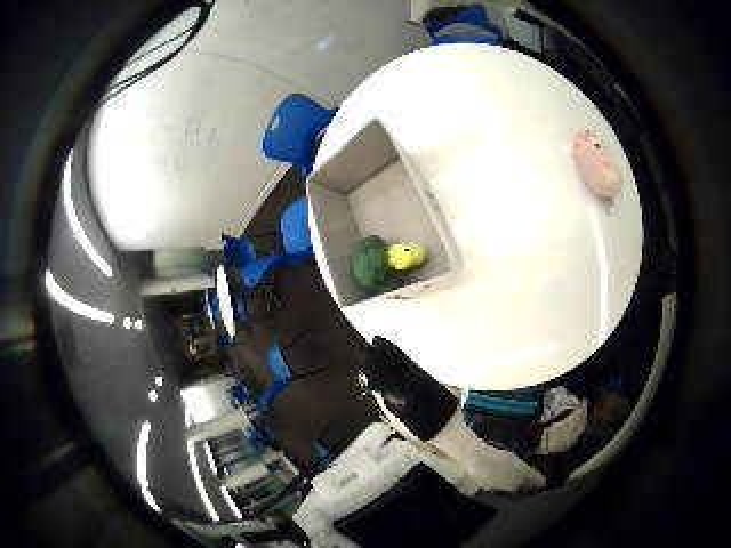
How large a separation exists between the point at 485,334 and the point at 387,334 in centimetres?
25.2

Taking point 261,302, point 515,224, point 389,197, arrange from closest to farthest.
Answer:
point 515,224, point 389,197, point 261,302

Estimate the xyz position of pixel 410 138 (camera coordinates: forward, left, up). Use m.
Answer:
(0.378, -0.126, 0.353)

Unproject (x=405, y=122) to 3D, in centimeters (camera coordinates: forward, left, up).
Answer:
(37.8, -12.0, 41.7)

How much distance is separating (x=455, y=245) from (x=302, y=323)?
2107 millimetres

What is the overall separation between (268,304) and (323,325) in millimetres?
1265

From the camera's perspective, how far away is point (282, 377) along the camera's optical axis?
1.59 metres

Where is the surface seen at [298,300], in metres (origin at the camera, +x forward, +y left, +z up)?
(2.083, 0.825, -0.388)

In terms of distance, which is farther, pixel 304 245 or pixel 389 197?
pixel 304 245

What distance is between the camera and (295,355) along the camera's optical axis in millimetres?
2217

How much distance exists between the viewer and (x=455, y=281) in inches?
13.69

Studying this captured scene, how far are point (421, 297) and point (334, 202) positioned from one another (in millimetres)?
340

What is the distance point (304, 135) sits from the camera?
33.07 inches

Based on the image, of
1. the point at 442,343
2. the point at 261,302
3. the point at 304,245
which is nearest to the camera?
the point at 442,343

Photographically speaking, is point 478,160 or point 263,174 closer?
point 478,160

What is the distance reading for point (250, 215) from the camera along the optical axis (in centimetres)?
284.7

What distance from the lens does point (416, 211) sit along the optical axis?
0.38 metres

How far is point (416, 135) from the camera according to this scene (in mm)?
367

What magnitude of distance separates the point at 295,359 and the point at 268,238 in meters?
1.89

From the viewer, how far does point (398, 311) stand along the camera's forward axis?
43.4cm

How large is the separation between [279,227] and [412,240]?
93.22 inches

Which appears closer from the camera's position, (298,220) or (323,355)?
(298,220)

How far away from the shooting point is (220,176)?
1.70m
